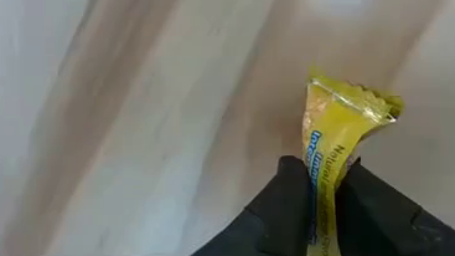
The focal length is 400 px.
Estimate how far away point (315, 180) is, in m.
0.10
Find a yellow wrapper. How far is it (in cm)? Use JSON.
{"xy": [348, 108], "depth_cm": 9.5}
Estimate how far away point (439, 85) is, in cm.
12.3
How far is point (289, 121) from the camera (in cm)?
12.2
